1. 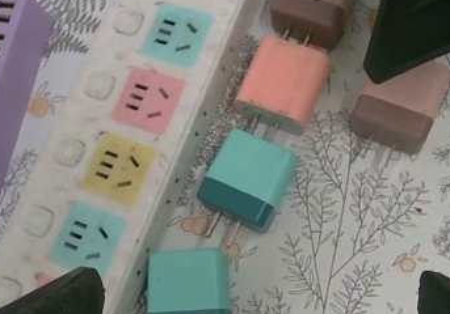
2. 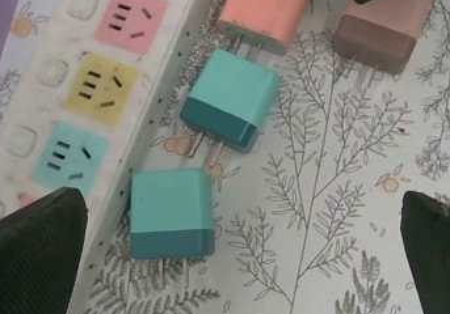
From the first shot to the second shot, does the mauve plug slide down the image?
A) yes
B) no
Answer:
B) no
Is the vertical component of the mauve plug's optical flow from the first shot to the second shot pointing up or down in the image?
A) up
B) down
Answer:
A) up
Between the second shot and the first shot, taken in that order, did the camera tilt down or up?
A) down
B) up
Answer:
B) up
